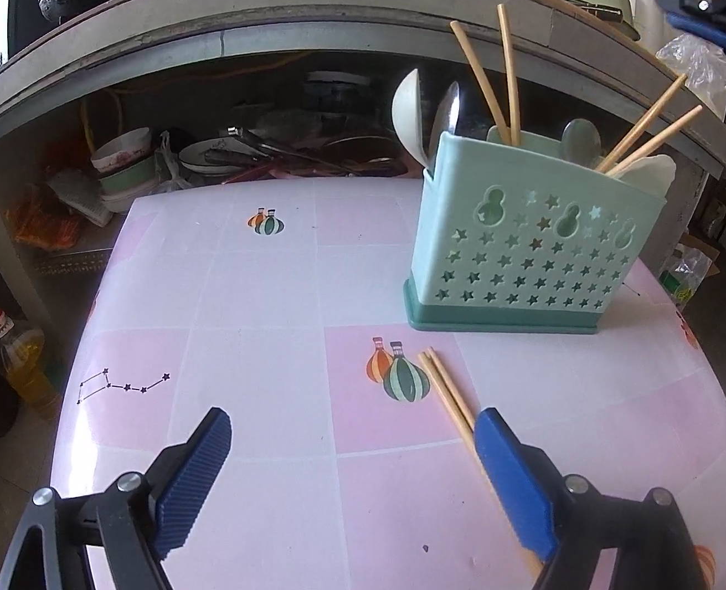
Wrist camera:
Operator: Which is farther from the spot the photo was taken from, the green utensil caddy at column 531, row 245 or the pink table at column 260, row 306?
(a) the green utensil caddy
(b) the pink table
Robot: b
